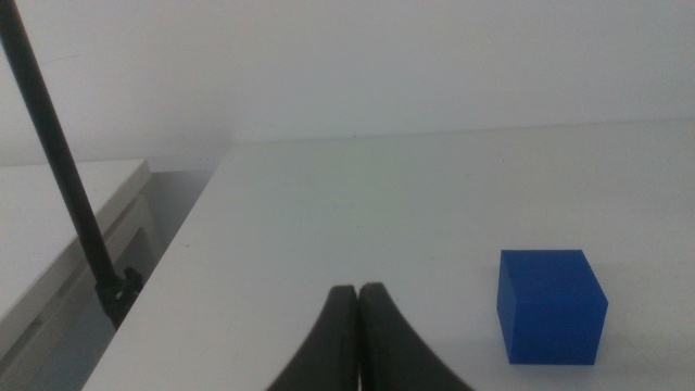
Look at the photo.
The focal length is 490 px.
the thin black pole at (60,163) distance along gripper axis: 28.7 cm
left or right the thin black pole at (60,163): left
